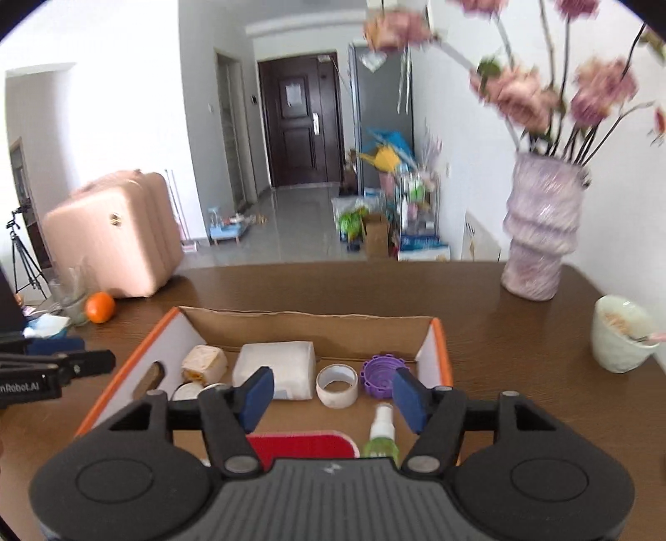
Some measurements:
- viewer distance to the red cardboard box at 439,350: 11.0 in
- the spray bottle at 382,433 depth estimate: 10.1 in
- the purple lid at 380,381 z-depth: 12.5 in
- the spot at pixel 111,308 or the spot at pixel 490,236 in front: the spot at pixel 111,308
- measured depth of the spot at pixel 528,326: 15.6 in
- estimated depth of the spot at pixel 148,297: 21.5 in
- the spot at pixel 293,514 depth from viewpoint: 1.7 in
